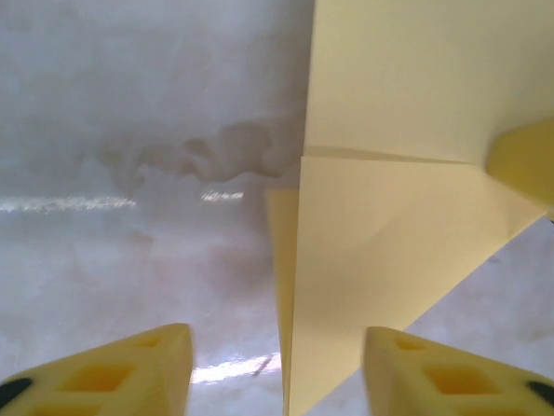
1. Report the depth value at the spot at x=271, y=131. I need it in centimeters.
Approx. 17 centimeters.
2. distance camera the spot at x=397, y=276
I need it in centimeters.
Approx. 12 centimeters.
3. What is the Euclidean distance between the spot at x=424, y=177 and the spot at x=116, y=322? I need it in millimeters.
Approx. 137 millimeters.
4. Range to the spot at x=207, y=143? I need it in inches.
Approx. 6 inches.
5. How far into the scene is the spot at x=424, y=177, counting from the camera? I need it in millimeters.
Approx. 117 millimeters.
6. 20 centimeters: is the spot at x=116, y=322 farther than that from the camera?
Nope.
